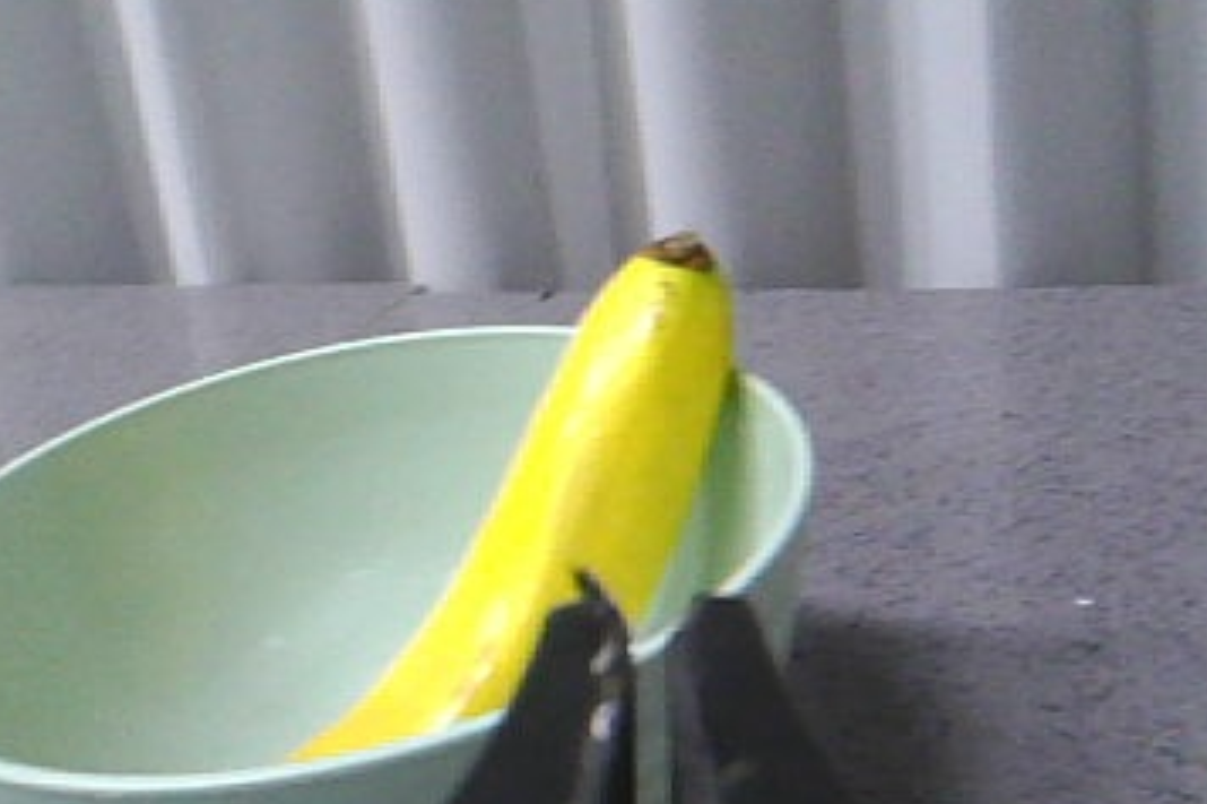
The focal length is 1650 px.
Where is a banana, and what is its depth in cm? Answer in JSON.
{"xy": [598, 486], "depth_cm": 36.5}
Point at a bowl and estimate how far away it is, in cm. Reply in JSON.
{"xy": [103, 649], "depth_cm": 40.8}
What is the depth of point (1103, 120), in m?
0.689
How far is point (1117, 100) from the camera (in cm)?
68.7
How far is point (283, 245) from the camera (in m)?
0.840
